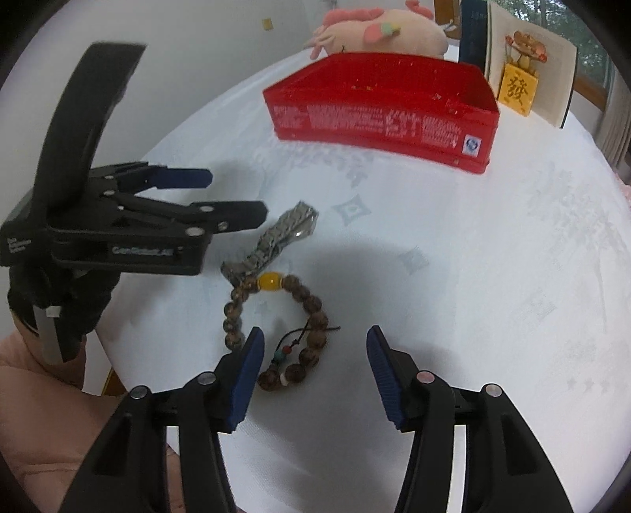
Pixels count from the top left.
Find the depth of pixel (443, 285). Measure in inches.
5.5 in
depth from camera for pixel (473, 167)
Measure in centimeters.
17.8 cm
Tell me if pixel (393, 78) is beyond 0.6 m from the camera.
No
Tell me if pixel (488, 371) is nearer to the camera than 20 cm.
Yes
